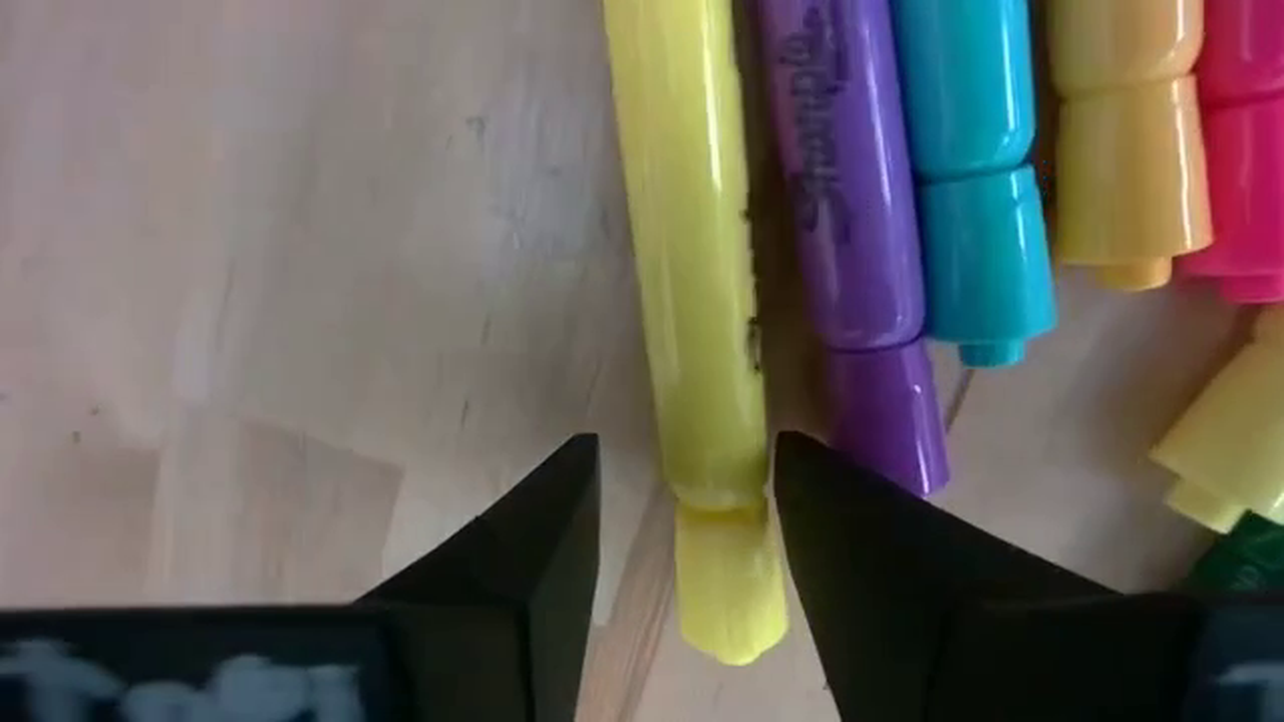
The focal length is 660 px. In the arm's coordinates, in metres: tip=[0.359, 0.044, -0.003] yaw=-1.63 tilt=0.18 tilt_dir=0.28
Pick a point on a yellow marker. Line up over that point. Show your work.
Yellow marker: pixel (693, 301)
Spot straight below the gripper: (699, 466)
Error right in the picture ≈ -0.002 m
Error up in the picture ≈ 0.029 m
Picture right, in the arm's axes = (cos(yaw), sin(yaw)) = (cos(-1.63), sin(-1.63)) = (-0.059, -0.998)
Picture up, in the arm's axes = (-sin(yaw), cos(yaw)) = (0.998, -0.059)
Move = error right * picture right + error up * picture up = -0.002 * (-0.059, -0.998) + 0.029 * (0.998, -0.059) = (0.029, 0.000) m
Target = tip + move = (0.359, 0.044) + (0.029, 0.000) = (0.388, 0.044) m
Length of the move = sqrt(0.029^2 + 0.000^2) = 0.029 m
Lined up already (within 0.02 m)? 0.029 >= 0.02, so no
